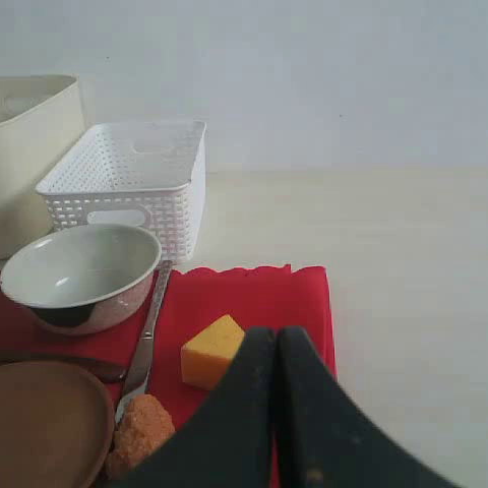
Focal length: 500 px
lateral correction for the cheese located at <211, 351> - Left: 41 mm
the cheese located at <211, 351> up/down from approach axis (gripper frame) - Down: 127 mm
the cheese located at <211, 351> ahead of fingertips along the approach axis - 189 mm
